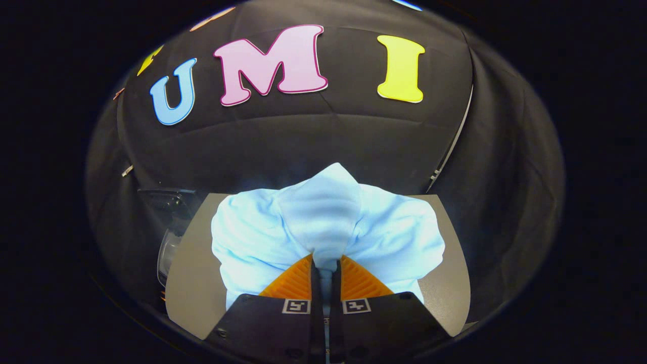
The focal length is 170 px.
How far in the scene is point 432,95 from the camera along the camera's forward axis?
1.230 ft

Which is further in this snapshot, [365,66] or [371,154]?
[371,154]

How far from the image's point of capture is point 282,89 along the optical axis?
38.9 cm

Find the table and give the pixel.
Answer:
(194, 283)

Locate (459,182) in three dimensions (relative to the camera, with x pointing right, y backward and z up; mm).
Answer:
(537, -521, 31)

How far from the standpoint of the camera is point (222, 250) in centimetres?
14.1

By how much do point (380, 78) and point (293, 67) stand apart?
25.2cm

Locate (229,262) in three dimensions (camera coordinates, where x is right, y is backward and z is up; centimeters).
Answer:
(-10.0, -13.0, -8.5)

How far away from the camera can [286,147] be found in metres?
0.542

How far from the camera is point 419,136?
0.497 meters

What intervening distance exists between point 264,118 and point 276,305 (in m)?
0.544

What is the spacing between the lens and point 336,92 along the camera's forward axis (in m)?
0.401

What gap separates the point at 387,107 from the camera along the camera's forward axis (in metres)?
0.429

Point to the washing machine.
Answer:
(169, 228)

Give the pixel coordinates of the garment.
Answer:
(328, 228)

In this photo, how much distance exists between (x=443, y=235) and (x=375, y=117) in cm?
44.4

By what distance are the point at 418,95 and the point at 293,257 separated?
1.878 feet

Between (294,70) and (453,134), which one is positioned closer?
(294,70)

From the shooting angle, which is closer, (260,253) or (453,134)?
(260,253)

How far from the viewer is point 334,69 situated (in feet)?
1.129
